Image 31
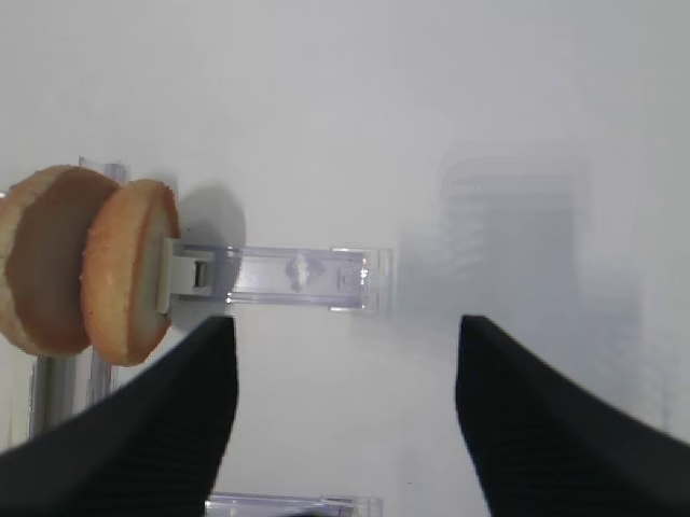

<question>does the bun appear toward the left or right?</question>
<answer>left</answer>
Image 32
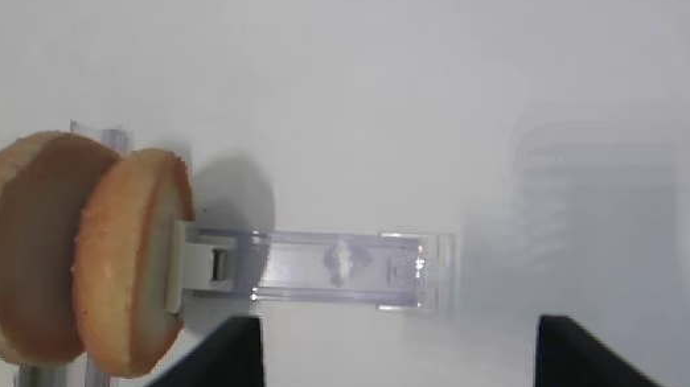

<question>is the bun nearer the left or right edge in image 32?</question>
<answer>left</answer>
